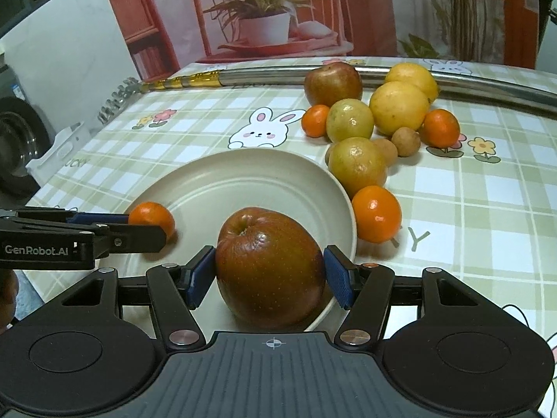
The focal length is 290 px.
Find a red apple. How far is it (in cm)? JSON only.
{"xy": [269, 262], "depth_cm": 11.8}
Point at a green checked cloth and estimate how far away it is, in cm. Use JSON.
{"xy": [498, 209], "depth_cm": 17.8}
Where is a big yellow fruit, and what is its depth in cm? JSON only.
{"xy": [397, 105], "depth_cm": 24.5}
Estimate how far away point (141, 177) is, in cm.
32.8
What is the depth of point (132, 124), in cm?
46.9
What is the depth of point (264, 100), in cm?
40.3
